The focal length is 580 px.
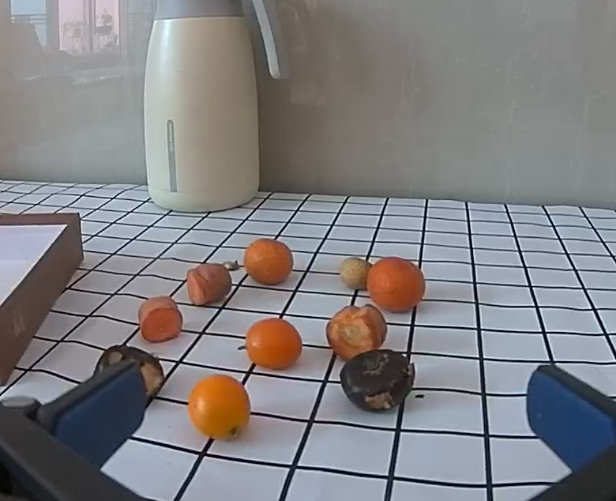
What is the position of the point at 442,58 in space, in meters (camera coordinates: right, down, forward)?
(0.157, -0.225, 0.655)

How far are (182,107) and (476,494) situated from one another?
1.643ft

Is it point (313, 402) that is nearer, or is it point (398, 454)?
point (398, 454)

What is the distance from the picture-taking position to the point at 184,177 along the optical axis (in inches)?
25.16

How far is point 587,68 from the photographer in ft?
2.02

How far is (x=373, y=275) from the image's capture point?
0.43 m

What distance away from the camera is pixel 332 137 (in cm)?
71.4

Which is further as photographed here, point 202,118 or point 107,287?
point 202,118

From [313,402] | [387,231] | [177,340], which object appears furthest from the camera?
[387,231]

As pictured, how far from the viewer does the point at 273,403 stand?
0.33 metres

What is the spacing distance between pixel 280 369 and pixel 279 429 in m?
0.06

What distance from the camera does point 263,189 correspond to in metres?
0.76

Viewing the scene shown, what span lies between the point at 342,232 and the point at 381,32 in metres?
0.25

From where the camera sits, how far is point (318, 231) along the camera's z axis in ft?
1.97

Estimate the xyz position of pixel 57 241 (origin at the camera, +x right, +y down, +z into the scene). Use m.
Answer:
(-0.203, -0.006, 0.446)

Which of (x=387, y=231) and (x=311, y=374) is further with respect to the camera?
(x=387, y=231)

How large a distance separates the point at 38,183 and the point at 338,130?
44.0 centimetres

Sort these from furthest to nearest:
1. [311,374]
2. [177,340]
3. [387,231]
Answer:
[387,231]
[177,340]
[311,374]

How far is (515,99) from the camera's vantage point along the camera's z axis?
0.65 meters

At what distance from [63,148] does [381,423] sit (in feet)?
2.23

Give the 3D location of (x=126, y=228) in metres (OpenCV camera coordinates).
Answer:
(-0.195, -0.022, 0.613)

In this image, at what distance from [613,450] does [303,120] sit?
0.67 m

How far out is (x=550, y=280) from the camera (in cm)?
47.4
